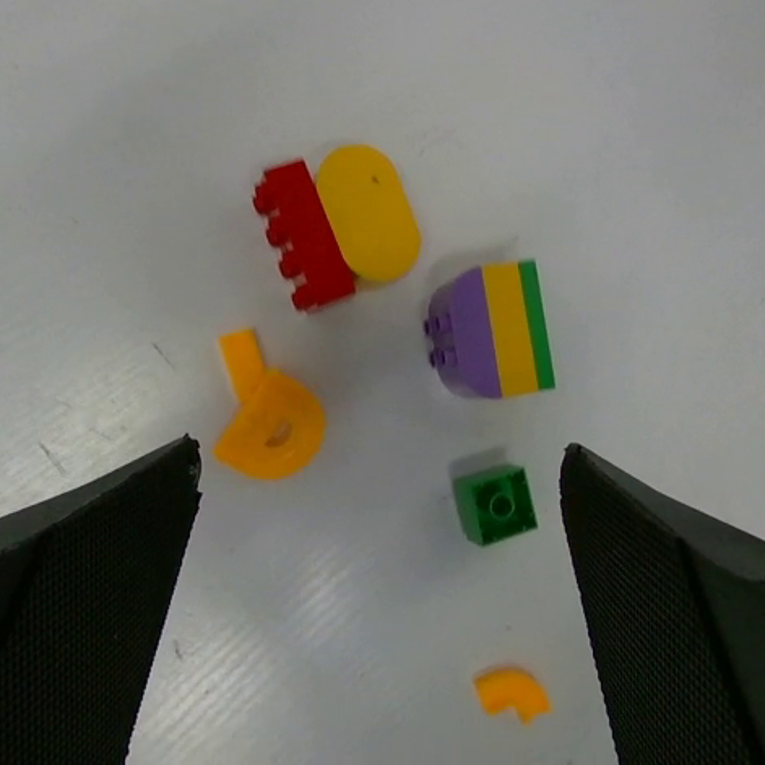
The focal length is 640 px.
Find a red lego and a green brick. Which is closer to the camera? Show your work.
Red lego: pixel (286, 200), depth ≈ 27.7 cm
Green brick: pixel (492, 497), depth ≈ 31.0 cm
Depths: 27.7 < 31.0
Answer: red lego
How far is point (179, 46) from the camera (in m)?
0.29
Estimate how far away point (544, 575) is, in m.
0.34
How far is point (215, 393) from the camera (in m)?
0.29
